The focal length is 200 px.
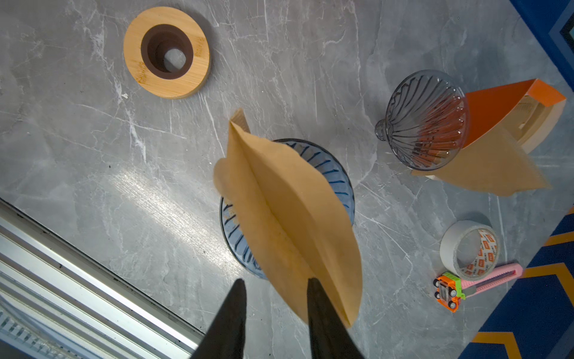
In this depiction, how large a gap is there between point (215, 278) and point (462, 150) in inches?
14.96

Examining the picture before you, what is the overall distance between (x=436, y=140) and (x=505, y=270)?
30.2 cm

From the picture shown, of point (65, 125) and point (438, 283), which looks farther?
point (438, 283)

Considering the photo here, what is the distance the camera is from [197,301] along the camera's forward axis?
30.7cm

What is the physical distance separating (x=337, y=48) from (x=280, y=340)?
0.44 meters

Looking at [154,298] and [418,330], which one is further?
[418,330]

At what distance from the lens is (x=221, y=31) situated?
277mm

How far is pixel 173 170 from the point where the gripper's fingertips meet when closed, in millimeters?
249

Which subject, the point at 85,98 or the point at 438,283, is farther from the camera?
the point at 438,283

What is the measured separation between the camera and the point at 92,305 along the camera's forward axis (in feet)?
0.95

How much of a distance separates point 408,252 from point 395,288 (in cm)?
6.2

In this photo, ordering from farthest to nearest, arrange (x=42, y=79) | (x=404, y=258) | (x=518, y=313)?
(x=518, y=313)
(x=404, y=258)
(x=42, y=79)

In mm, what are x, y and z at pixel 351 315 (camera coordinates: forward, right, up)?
(99, 35, -65)

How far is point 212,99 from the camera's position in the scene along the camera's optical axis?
28.4cm

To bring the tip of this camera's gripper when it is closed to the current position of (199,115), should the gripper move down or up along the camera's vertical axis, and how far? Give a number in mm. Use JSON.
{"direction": "up", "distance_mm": 126}

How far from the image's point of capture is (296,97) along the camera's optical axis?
29.9cm

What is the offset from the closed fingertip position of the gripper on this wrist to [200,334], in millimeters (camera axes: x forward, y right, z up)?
(220, -124, -184)

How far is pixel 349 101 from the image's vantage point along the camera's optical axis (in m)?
0.31

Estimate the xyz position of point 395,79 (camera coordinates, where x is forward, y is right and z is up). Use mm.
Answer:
(317, 180, 139)

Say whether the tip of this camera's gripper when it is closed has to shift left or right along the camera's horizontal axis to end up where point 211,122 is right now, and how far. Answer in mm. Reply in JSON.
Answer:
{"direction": "left", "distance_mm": 96}

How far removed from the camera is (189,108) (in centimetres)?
28.1

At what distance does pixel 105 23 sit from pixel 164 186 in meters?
0.21

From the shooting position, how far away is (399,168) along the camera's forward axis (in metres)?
0.33

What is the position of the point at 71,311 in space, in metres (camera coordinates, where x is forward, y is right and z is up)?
(0.287, -0.298, -0.185)

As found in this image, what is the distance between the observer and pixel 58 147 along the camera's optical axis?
0.868 ft

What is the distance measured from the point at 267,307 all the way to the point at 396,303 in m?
0.23

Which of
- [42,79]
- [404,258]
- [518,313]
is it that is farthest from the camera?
[518,313]
